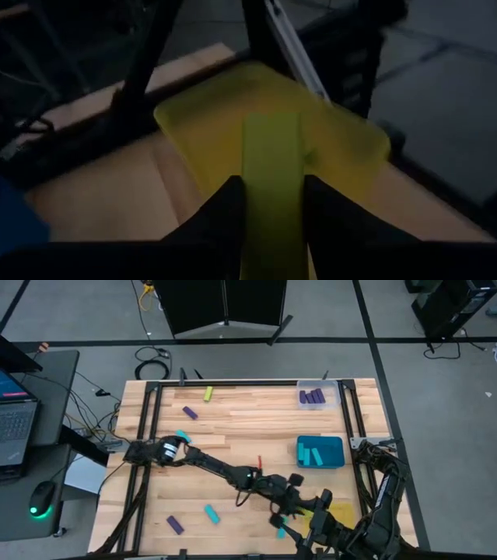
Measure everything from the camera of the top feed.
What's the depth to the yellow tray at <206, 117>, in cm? Approximately 26.9 centimeters.
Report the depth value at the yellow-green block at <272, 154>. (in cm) Its depth is about 9.7 centimeters.
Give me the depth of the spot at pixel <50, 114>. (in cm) It's roughly 41.0 centimeters from the lens.
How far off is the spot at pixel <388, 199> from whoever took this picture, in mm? The camera is 215 millimeters from the spot at pixel <388, 199>.
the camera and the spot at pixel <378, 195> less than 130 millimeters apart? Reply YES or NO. NO
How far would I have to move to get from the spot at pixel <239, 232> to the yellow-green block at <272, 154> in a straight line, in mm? About 31 millimeters, straight-line.
